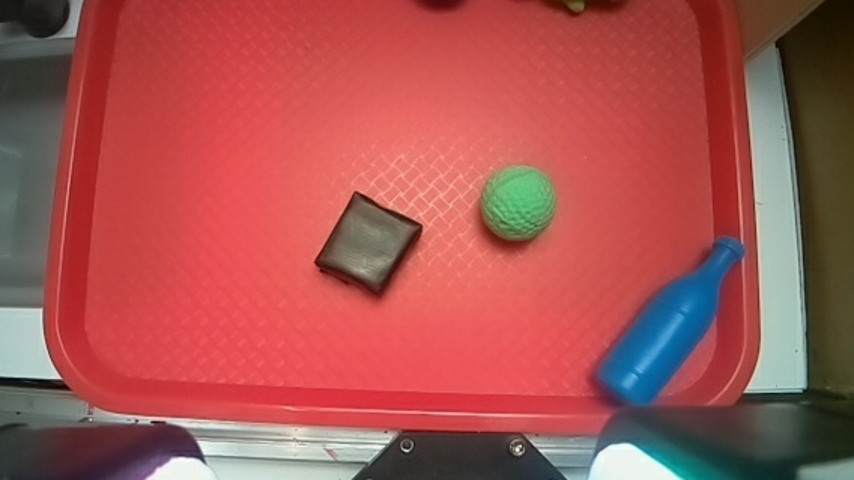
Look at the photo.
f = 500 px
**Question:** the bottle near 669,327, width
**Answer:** Roughly 3.4cm

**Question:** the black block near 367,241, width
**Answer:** Roughly 4.3cm

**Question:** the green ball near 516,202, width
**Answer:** Roughly 4.0cm

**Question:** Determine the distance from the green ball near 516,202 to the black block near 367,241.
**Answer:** Roughly 8.5cm

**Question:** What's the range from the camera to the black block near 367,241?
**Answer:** Roughly 28.3cm

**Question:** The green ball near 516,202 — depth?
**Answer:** Roughly 26.4cm

